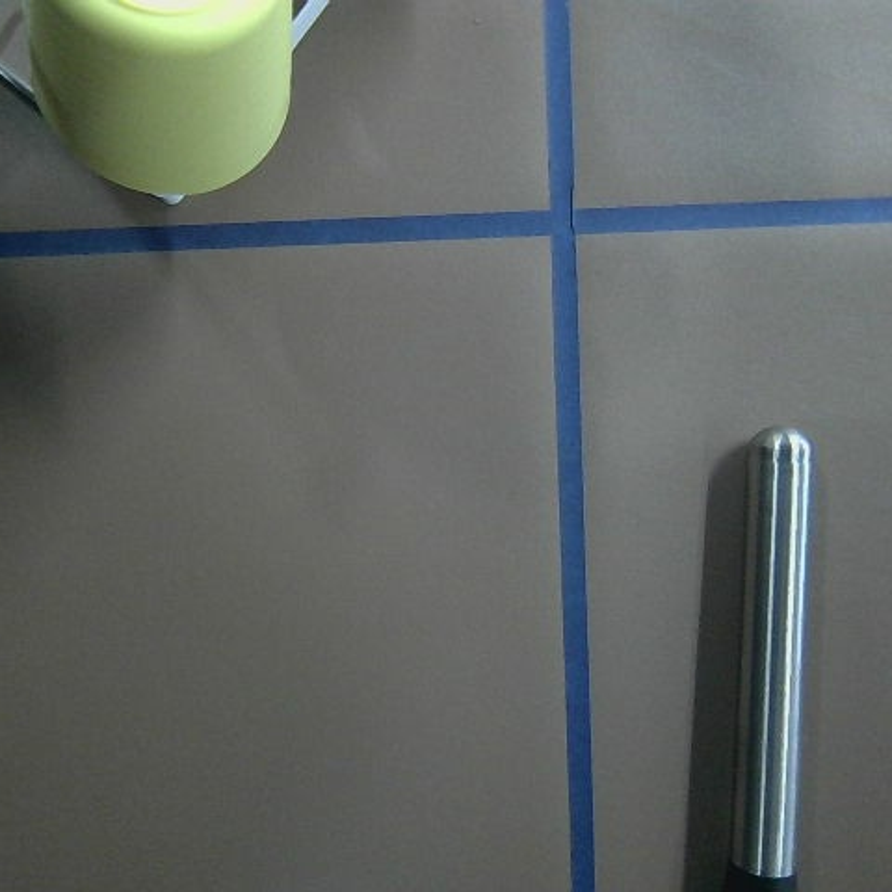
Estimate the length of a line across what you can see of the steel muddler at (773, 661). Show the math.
Actual size ~ 2.3 cm
Endpoints: (742, 659), (803, 663)
Size in the image = sqrt((803 - 742)**2 + (663 - 659)**2) = 61 px
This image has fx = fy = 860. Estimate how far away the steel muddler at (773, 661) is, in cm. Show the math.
Distance from the camera = focal length * actual size / size in the image = 860 * 2.3 / 61 = 32.4 cm
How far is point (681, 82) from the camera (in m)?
0.337
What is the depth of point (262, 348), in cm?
34.3
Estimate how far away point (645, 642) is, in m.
0.350
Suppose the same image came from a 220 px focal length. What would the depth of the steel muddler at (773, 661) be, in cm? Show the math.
Distance from the camera = focal length * actual size / size in the image = 220 * 2.3 / 61 = 8.3 cm
